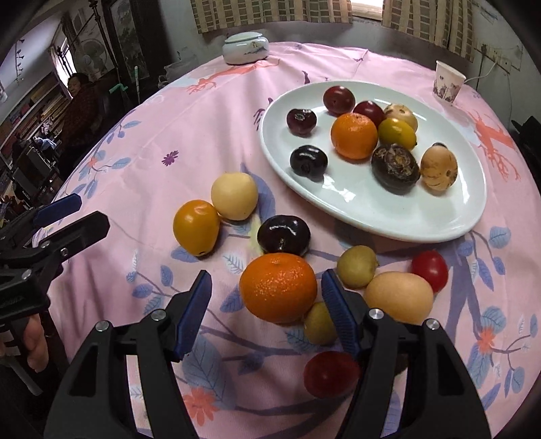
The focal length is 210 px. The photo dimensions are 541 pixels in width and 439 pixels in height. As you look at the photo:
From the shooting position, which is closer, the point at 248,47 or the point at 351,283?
the point at 351,283

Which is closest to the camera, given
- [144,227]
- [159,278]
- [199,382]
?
[199,382]

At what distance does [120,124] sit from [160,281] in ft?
1.29

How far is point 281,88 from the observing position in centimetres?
30.6

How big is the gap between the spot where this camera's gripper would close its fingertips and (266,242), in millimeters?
23

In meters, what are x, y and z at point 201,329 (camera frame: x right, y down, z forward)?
(-0.046, 0.075, 0.126)

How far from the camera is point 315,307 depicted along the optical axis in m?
0.11

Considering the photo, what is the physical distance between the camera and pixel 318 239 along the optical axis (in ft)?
0.50

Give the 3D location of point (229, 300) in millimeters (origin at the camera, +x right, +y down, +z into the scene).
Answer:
(-27, 55, 135)

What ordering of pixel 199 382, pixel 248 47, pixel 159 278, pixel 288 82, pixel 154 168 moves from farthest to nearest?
pixel 248 47 → pixel 288 82 → pixel 154 168 → pixel 159 278 → pixel 199 382

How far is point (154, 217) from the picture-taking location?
188 mm

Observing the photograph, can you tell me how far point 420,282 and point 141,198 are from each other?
265 mm

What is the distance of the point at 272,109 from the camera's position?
20.7 centimetres

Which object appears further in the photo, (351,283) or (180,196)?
(180,196)

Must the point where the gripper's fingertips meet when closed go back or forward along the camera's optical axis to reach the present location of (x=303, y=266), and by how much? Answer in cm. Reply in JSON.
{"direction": "back", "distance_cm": 2.0}

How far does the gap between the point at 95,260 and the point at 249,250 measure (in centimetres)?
17.7

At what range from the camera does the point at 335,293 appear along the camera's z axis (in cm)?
9.1

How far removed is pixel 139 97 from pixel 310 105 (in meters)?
1.74

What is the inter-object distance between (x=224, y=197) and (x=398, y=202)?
0.15 m

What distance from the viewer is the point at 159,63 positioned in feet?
3.54

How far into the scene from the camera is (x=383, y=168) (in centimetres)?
15.1

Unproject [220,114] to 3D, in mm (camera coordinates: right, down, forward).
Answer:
(-70, -158, 276)

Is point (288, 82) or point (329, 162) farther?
point (288, 82)

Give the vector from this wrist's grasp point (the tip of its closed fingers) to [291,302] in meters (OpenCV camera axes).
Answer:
(0.011, 0.005, -0.030)

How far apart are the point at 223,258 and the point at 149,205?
113 mm

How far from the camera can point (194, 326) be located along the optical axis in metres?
0.08

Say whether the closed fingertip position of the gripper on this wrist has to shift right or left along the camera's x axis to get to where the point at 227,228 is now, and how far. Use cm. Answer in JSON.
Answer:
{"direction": "left", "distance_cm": 3.4}
